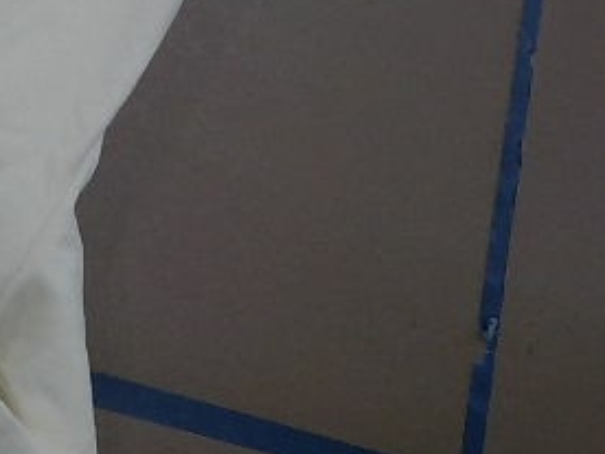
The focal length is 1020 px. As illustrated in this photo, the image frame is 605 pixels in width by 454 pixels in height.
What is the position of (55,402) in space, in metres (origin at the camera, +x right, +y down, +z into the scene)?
(-0.066, 0.047, 0.267)

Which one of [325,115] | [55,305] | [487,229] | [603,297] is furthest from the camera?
[603,297]

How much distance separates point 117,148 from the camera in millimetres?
307

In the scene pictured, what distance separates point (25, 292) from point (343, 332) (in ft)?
0.379

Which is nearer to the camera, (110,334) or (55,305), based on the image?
(55,305)

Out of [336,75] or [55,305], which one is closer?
[55,305]

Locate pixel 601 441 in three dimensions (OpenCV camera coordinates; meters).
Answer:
(0.114, 0.082, 0.398)

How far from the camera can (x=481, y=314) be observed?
375 millimetres

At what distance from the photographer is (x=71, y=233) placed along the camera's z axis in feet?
0.910

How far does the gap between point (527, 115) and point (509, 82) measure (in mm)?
15

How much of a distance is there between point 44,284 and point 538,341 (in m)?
0.200

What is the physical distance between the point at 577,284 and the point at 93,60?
213 millimetres

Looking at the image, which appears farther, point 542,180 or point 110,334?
point 542,180

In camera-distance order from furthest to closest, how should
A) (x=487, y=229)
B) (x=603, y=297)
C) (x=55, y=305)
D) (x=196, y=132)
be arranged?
(x=603, y=297), (x=487, y=229), (x=196, y=132), (x=55, y=305)

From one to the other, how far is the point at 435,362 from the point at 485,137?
3.59 inches

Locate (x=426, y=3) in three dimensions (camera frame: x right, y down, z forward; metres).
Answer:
(0.046, -0.083, 0.391)

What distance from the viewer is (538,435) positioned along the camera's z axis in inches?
14.98

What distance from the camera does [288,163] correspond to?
342mm

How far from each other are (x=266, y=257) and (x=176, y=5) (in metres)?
0.085

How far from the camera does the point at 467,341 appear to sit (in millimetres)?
370

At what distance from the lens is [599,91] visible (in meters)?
0.436

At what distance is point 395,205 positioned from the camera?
14.32 inches

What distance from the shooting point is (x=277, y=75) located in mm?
346
